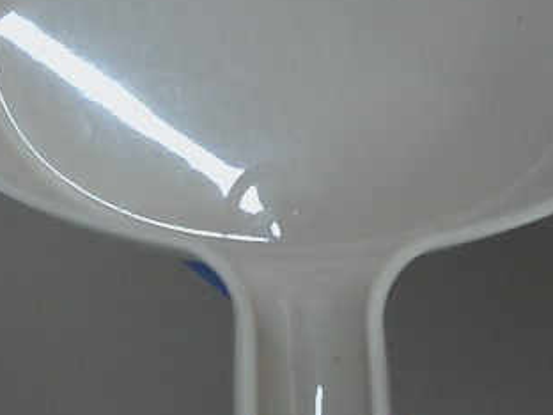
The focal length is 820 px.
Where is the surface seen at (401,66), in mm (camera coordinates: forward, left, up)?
(223, -34, 38)

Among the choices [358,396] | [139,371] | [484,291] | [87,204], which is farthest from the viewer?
[139,371]

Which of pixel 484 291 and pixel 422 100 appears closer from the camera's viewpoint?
pixel 422 100

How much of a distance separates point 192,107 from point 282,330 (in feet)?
0.267

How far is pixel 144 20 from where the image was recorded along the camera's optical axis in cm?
22.3

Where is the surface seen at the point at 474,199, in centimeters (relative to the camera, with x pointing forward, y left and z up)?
(21.0, -5.0, 0.2)

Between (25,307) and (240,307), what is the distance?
39.8 centimetres

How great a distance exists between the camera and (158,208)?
20.9 centimetres

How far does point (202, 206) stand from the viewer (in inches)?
8.27

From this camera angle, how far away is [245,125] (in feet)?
0.713

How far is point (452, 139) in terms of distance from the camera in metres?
0.217

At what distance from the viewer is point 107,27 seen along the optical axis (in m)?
0.222

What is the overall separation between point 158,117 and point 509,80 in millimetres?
94

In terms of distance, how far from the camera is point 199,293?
0.502 meters

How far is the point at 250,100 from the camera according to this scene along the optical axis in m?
0.219

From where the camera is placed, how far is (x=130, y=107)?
218mm

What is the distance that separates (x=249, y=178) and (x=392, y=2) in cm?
6.4

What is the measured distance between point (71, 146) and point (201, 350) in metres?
0.317

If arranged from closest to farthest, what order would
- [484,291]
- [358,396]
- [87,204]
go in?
[358,396]
[87,204]
[484,291]

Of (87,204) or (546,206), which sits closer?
(546,206)

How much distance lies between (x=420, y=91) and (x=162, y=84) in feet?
0.227

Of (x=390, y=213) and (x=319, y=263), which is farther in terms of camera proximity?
(x=390, y=213)

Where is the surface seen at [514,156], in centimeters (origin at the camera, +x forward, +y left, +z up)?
(21.4, -6.2, 1.3)
